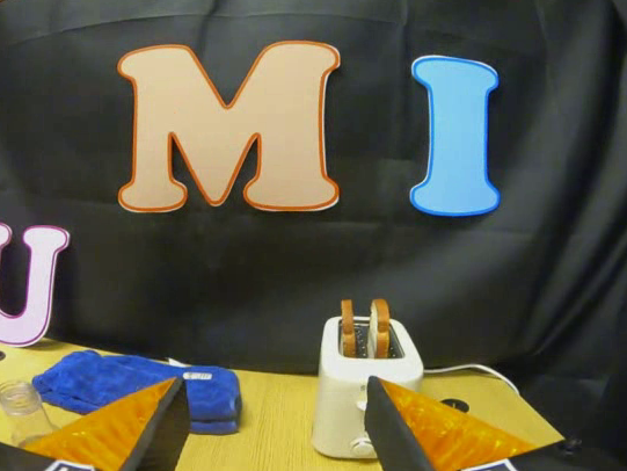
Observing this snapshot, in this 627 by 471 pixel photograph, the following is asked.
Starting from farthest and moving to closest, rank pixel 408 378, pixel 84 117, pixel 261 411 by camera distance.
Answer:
pixel 84 117, pixel 261 411, pixel 408 378

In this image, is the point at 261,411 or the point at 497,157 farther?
the point at 497,157

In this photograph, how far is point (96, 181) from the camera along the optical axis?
1.983 ft

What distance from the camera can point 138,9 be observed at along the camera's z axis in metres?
0.53

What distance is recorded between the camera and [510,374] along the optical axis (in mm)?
637

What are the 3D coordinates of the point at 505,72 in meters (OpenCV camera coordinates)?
(0.368, -0.340, 0.570)

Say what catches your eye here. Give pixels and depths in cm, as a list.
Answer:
- toaster (355, 397): 37.9 cm

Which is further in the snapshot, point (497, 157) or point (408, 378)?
point (497, 157)

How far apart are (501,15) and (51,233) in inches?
41.00

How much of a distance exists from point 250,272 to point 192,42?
47.8 cm

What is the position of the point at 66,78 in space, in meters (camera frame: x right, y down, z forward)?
(-0.475, -0.347, 0.547)

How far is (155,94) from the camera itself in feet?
1.85

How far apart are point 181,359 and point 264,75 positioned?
0.62 metres

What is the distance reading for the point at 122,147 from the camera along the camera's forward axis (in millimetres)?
589

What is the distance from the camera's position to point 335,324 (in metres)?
0.54

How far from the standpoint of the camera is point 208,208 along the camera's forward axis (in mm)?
619

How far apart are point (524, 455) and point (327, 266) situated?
566mm

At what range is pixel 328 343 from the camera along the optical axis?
470 mm
